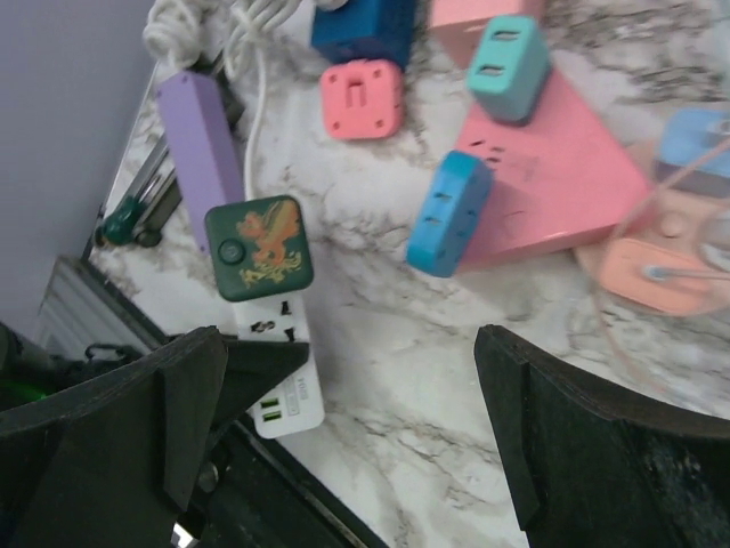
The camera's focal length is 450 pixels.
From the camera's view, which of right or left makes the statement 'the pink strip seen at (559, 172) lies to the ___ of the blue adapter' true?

right

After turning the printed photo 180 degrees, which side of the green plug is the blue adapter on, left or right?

left

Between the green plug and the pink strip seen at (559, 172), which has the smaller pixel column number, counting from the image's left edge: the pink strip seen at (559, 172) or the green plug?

the green plug

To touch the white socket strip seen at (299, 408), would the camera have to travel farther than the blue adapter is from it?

yes

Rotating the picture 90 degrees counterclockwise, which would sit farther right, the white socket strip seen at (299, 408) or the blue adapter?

the white socket strip

